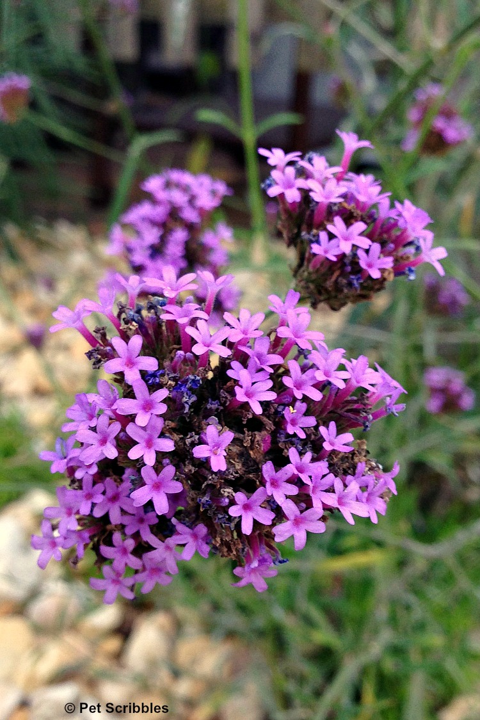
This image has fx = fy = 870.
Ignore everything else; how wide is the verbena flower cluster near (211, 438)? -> Just about 0.052 meters.
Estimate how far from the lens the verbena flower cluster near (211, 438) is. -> 0.135 meters, roughly.
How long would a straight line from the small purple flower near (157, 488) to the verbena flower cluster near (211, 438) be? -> Around 0.011 meters.
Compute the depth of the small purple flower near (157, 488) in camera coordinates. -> Estimated at 0.134 meters.
